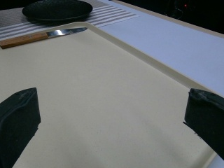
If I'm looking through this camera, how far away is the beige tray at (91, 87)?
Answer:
approx. 9.1 inches
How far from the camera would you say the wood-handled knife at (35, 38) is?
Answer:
approx. 12.6 inches
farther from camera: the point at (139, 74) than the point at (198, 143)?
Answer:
yes
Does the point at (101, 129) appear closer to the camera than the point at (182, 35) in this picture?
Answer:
yes
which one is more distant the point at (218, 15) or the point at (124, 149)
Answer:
the point at (218, 15)
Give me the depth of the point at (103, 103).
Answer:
approx. 8.2 inches
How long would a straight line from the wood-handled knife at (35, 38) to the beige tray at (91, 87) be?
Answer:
approx. 7.7 inches
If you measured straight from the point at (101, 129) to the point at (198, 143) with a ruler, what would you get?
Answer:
approx. 4.3 inches
